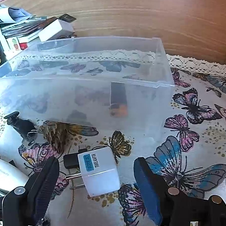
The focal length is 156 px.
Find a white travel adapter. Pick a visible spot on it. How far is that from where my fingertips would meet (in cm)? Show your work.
Where the fingertips would meet: at (97, 165), depth: about 12.9 cm
White travel adapter: at (99, 173), depth: about 11.2 cm
Ahead = object depth - fingertip depth = 11.2 - 12.9 = -1.7 cm
Right of the fingertips: about 0.2 cm
Down from the fingertips: about 0.1 cm
Distance = sqrt(ahead^2 + right^2 + down^2) = sqrt((-1.7)^2 + 0.2^2 + 0.1^2) = 1.7 cm
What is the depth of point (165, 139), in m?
0.17
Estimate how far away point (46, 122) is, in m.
0.21
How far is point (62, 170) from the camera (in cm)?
15.6
